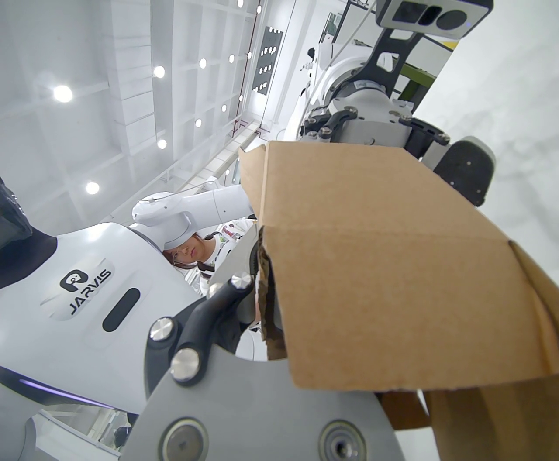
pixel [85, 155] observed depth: 142.7 inches
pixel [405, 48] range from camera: 6.8 inches
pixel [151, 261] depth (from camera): 14.8 inches
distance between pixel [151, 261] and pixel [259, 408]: 15.9 inches
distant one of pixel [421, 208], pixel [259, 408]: pixel [421, 208]
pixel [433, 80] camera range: 21.8 inches
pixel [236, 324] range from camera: 3.1 inches
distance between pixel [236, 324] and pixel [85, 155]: 199.9 inches
